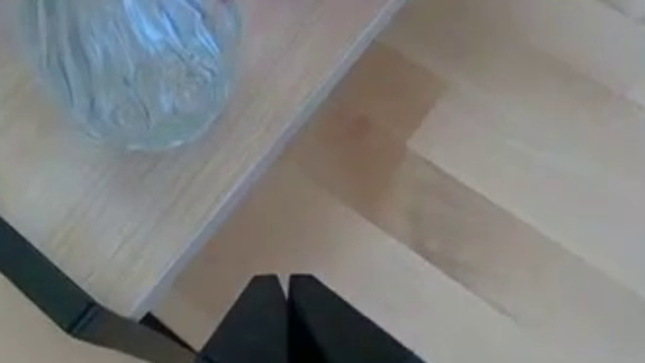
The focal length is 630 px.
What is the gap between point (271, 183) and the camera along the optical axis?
0.358m

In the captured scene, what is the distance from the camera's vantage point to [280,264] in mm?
342

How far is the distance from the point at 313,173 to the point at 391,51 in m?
0.090

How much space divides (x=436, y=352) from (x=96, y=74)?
23.3 cm

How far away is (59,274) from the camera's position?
16.1cm

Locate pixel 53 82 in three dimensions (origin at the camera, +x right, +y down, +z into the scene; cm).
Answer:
(-7.2, -2.7, 16.2)

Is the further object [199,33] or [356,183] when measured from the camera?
[356,183]

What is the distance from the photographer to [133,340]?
0.646 ft

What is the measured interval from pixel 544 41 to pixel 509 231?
0.388 ft

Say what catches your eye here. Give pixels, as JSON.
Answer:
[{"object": "clear vase", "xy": [123, 26]}]

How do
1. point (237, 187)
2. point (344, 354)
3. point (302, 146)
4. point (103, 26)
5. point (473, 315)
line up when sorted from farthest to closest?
point (302, 146), point (473, 315), point (237, 187), point (103, 26), point (344, 354)

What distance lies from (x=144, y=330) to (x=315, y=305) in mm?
127

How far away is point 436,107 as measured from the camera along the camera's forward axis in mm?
374

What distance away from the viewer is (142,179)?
202 mm

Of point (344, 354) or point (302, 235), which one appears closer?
point (344, 354)

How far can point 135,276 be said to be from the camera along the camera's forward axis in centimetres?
19.1

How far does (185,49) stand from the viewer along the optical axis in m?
0.164

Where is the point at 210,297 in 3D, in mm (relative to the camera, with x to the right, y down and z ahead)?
(-61, 63, 335)
